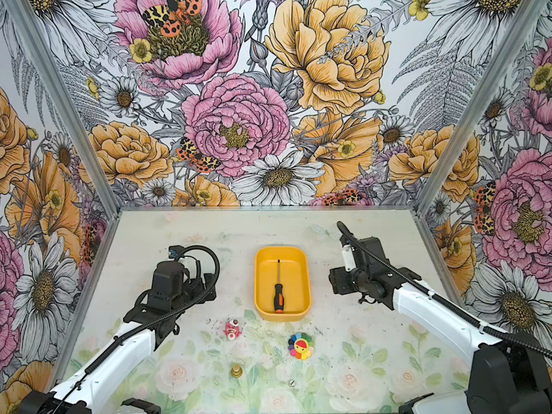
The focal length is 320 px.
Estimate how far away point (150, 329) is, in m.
0.579
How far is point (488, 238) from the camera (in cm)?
93.0
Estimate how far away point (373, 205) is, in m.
1.294
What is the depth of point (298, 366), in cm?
86.5
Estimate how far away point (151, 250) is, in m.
1.112
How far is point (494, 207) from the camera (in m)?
0.905
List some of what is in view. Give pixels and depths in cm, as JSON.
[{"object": "small pink toy", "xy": [232, 331], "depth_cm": 88.0}, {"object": "multicolour round toy", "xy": [301, 344], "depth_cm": 88.0}]
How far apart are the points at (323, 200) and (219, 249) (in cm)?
46.0
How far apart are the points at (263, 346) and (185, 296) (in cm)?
29.9
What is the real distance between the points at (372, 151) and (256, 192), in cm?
43.2
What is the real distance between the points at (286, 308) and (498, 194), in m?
0.672
